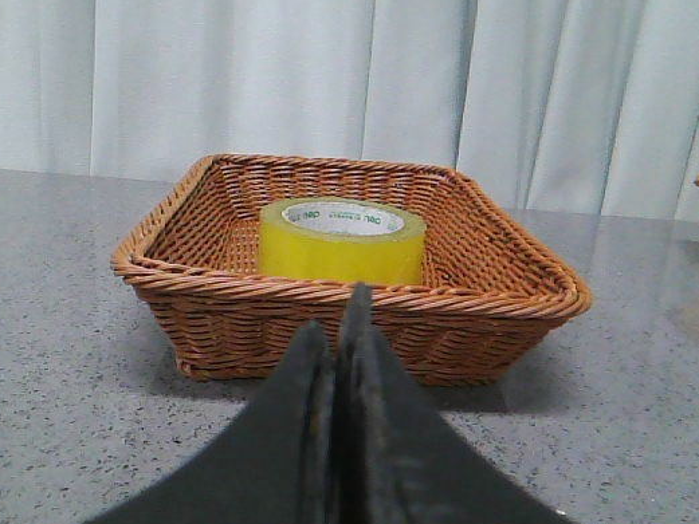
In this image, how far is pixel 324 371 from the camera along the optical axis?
10.0 cm

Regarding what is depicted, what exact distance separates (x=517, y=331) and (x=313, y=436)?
10.18 inches

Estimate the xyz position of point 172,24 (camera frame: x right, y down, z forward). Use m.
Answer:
(-0.198, -0.265, 0.724)

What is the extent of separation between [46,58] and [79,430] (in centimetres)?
56.8

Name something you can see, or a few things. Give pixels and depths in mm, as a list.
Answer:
- brown wicker basket (251, 314): 315 mm

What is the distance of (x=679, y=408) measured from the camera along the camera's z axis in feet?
1.212

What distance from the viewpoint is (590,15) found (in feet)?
2.445

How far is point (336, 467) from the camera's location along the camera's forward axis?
3.68 inches

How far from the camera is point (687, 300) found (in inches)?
21.24

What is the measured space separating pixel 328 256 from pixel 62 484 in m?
0.181

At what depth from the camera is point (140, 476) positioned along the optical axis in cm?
27.4

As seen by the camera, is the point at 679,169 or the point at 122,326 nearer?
the point at 122,326

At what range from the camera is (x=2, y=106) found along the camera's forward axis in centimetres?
74.7

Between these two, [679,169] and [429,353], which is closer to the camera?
[429,353]

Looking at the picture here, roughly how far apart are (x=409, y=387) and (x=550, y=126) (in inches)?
29.71

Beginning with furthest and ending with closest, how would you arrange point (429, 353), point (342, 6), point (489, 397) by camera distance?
point (342, 6) > point (489, 397) > point (429, 353)

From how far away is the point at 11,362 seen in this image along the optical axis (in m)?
0.352

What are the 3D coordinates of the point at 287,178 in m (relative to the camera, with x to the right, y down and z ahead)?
(-0.058, -0.079, 0.616)
